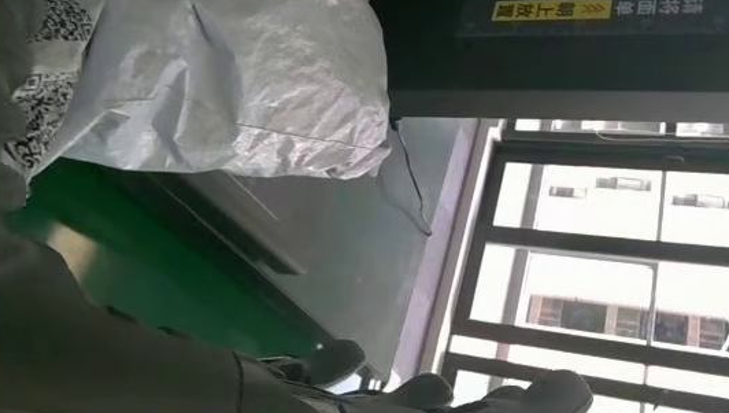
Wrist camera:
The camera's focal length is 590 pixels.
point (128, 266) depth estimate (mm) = 415
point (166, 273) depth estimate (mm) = 444
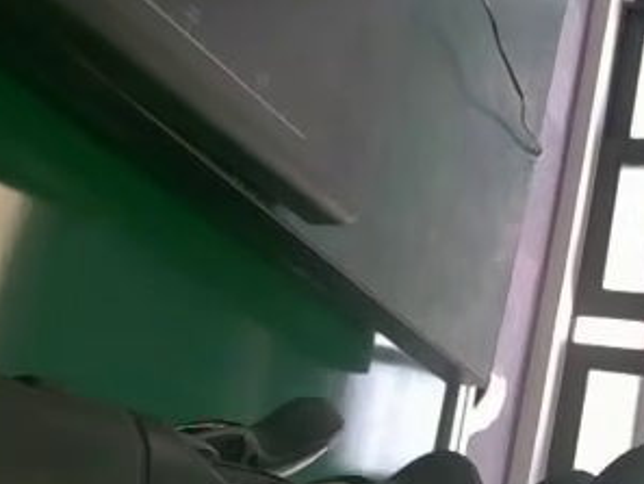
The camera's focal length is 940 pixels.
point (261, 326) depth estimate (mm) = 533
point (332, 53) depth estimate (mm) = 422
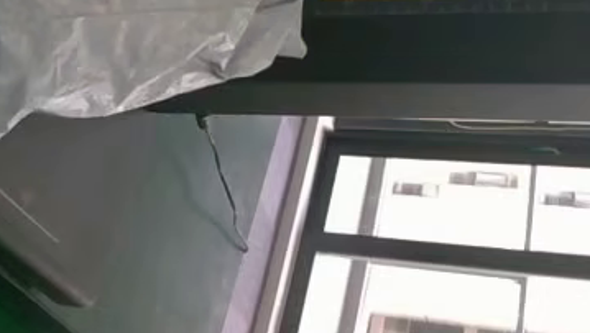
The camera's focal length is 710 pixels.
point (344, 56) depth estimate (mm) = 411
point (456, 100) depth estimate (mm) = 393
